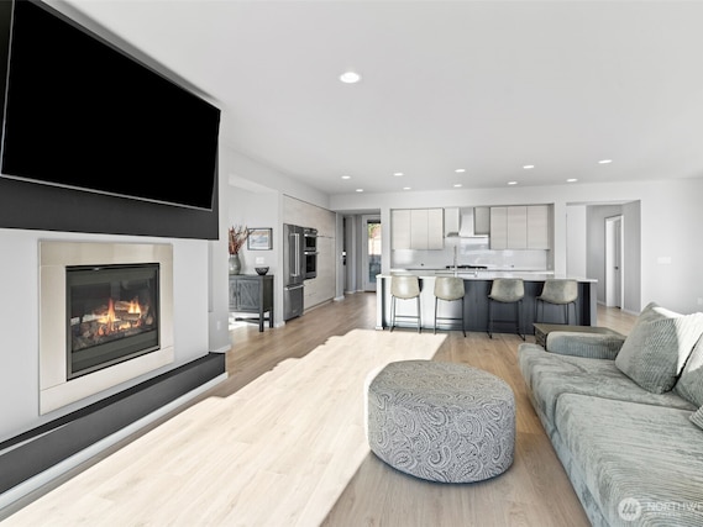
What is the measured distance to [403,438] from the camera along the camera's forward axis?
2134 mm

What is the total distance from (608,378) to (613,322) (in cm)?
548

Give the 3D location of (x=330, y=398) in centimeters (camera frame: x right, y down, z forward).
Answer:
(-18, 112, 328)

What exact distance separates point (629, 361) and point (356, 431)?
1.79m

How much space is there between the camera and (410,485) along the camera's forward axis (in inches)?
81.1

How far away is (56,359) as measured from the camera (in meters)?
2.26

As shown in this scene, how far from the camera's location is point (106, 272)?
104 inches

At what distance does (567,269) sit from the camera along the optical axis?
905cm

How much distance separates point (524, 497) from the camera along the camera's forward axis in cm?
197

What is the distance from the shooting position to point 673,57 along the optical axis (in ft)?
9.35

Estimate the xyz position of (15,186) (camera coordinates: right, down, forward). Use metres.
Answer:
(-1.73, -0.39, 1.96)

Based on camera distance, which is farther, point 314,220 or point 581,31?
point 314,220

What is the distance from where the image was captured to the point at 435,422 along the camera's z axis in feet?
6.74

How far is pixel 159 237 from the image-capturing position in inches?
120

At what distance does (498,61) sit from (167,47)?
2.32m

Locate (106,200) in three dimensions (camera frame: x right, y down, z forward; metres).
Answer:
(-1.61, -0.41, 2.52)

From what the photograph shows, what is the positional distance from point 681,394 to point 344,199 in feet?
25.2

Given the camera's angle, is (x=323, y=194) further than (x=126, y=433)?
Yes

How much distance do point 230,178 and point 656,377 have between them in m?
5.01

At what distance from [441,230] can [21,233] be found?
25.2 ft

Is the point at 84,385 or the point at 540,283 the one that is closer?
the point at 84,385

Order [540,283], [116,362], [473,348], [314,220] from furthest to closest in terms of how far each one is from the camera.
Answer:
[314,220], [540,283], [473,348], [116,362]

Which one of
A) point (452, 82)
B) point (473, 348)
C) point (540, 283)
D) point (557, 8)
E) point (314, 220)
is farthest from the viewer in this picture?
point (314, 220)
